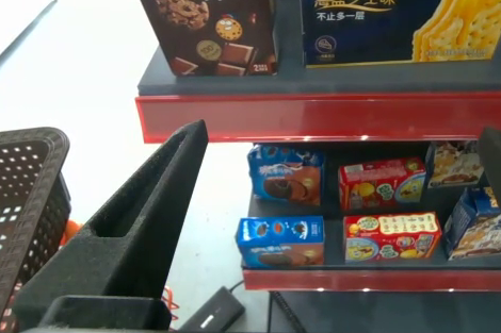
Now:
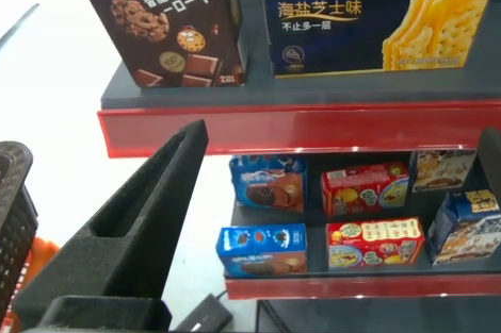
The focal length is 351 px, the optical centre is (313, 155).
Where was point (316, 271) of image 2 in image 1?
[332, 264]
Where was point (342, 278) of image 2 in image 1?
[358, 271]
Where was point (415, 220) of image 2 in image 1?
[432, 215]
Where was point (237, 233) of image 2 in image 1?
[256, 224]
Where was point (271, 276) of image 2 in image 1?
[288, 267]
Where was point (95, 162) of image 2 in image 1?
[110, 155]
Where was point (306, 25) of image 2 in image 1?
[340, 15]
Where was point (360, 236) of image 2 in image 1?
[378, 229]
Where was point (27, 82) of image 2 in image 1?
[45, 76]
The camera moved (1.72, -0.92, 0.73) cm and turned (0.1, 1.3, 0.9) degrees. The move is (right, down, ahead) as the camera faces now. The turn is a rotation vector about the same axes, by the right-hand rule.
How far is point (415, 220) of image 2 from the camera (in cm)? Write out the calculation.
In image 1: (432, 215)
Lens distortion: small
Corrected for the turn = (432, 215) rotated by (-0.1, -1.3, -0.9) degrees = (424, 213)
Parallax in x = 424 - 415 = 9 px, too small to triangulate
Estimated depth ≈ 54.2 cm
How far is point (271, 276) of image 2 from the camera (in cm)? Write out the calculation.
In image 1: (288, 267)
Lens distortion: small
Corrected for the turn = (288, 267) rotated by (-0.1, -1.3, -0.9) degrees = (282, 268)
Parallax in x = 282 - 271 = 11 px
Pixels from centre = 282 - 313 = -31 px
Depth = (focal length × move right - pixels from centre × move ahead) / parallax = (351 × 1.72 - (-31) × 0.73) / 11 = (603.72 - (-22.63)) / 11 = 626.35 / 11 = 56.9 cm
